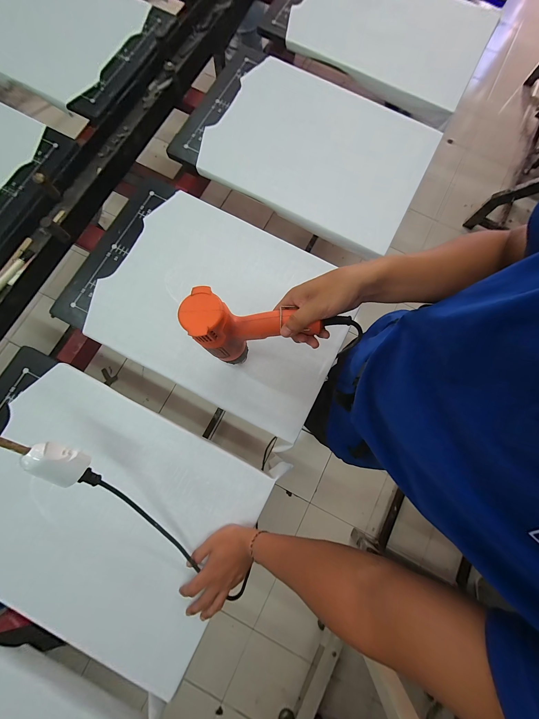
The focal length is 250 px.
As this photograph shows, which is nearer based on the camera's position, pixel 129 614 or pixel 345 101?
pixel 129 614

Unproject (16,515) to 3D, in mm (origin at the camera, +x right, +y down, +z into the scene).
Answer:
(-457, 281, 454)

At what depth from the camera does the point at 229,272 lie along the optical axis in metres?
0.582

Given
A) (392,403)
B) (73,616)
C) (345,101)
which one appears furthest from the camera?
(345,101)

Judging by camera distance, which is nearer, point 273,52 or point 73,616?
point 73,616

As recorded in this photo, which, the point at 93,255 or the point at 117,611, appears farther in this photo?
the point at 93,255

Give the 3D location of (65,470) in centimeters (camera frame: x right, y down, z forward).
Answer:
(-25.6, 13.9, 31.6)

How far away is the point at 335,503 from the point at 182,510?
43.49 inches

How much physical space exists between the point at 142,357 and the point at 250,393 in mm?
235

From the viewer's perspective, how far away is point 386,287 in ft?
1.046

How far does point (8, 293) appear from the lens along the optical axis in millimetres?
532

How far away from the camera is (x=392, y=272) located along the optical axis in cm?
30.8

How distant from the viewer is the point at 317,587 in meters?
0.299

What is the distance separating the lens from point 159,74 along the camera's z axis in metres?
0.644

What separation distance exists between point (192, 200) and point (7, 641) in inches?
38.27

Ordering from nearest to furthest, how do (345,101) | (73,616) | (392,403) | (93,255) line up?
(392,403), (73,616), (93,255), (345,101)

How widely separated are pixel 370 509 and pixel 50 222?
1.684 m

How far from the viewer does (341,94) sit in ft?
2.233

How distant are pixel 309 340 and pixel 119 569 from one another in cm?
53.5

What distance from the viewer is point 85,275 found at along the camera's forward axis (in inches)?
22.32

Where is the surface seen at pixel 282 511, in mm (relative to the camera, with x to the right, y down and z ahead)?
(64, 776, 1286)

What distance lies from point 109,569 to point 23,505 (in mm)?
194

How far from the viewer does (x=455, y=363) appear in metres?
0.264
